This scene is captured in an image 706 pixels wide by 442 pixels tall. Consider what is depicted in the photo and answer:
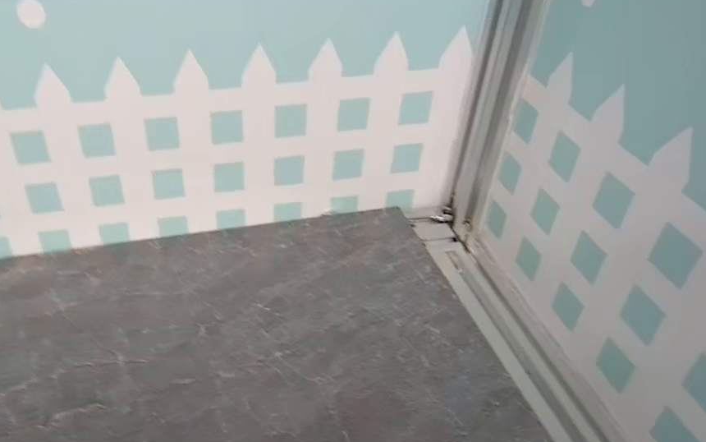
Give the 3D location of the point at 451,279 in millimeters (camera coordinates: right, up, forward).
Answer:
(81, -51, 527)

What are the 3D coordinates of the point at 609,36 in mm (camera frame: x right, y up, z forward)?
(171, 118, 455)

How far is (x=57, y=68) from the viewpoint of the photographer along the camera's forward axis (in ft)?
1.427

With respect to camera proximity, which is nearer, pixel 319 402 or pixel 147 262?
pixel 319 402

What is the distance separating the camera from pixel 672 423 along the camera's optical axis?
423 mm

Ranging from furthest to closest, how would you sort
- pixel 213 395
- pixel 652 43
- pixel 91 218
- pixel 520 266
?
pixel 520 266 → pixel 91 218 → pixel 652 43 → pixel 213 395

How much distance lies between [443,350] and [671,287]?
147 millimetres

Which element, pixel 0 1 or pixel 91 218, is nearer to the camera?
pixel 0 1

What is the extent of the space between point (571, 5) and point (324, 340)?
1.002ft

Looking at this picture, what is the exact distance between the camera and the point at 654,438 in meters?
0.438

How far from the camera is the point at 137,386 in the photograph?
379 mm

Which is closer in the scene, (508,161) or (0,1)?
(0,1)

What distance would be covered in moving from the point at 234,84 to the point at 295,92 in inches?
2.29

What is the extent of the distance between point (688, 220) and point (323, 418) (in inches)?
10.09

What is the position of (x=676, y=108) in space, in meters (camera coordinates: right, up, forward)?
(0.192, 0.062, 0.408)

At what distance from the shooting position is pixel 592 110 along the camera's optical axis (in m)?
0.476

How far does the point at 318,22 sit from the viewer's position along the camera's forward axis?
19.57 inches

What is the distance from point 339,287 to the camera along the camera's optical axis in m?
0.493

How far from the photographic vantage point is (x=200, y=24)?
1.511 ft

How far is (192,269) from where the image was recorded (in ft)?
1.605

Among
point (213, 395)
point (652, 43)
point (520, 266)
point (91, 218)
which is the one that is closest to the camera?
point (213, 395)

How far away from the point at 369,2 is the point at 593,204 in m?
0.235

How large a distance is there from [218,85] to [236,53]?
30 mm
